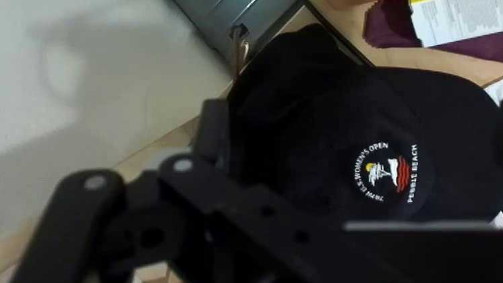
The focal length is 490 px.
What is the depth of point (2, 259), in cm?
25.2
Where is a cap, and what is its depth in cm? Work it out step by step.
Pixel: (369, 127)
Edges: (340, 220), (397, 68)
Span in pixels = √((397 − 340)² + (220 − 68)²) = 162 px
Physical span ≈ 14.5 cm
Distance = focal length × physical span ÷ span in pixels = 490 × 14.5 ÷ 162 = 43.9 cm
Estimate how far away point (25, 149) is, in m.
0.643
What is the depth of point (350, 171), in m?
0.423
